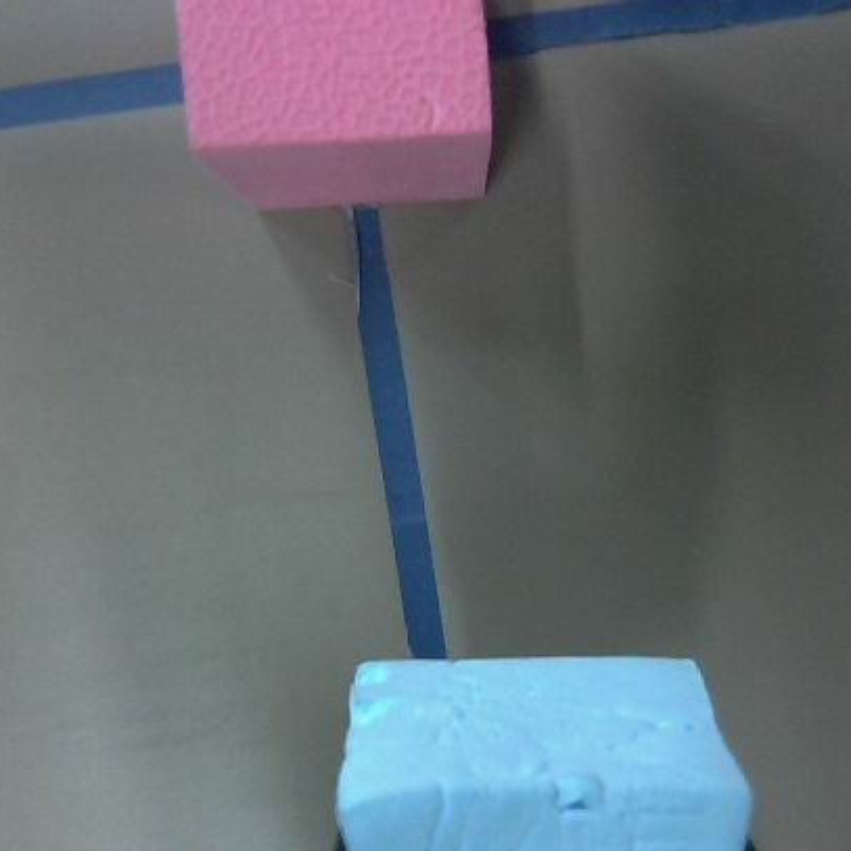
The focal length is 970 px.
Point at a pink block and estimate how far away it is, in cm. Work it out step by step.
Position in the image: (325, 103)
Endpoints: (187, 104), (490, 104)
Apparent size = 490 - 187 = 303 px
True size: about 5.8 cm
Distance = focal length * true size / apparent size = 970 * 5.8 / 303 = 18.6 cm
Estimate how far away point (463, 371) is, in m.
0.253
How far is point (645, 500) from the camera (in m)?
0.257
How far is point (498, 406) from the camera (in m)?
0.254
